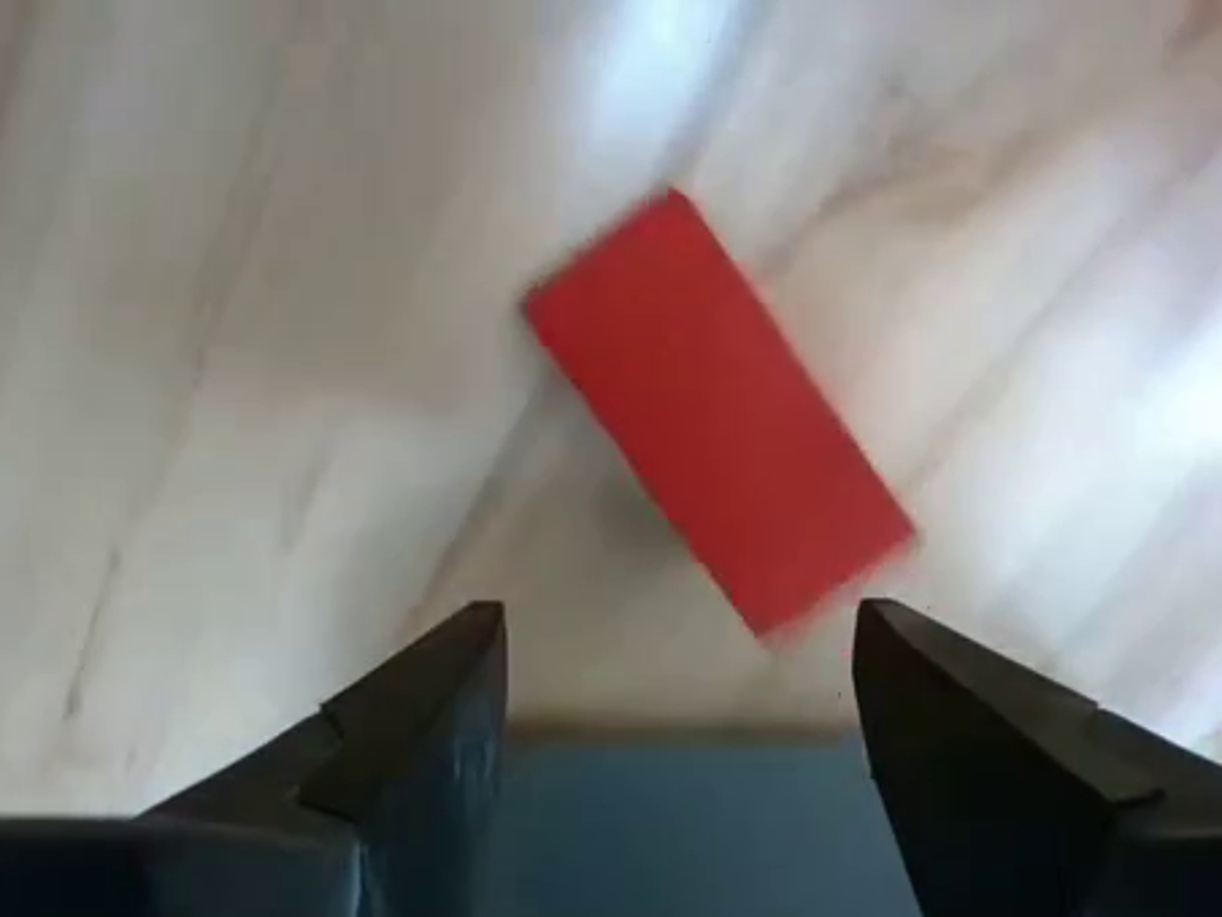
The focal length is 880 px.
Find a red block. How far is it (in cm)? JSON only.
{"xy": [650, 320], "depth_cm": 12.9}
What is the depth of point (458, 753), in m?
0.082
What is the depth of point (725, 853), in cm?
13.8
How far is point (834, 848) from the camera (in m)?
0.147
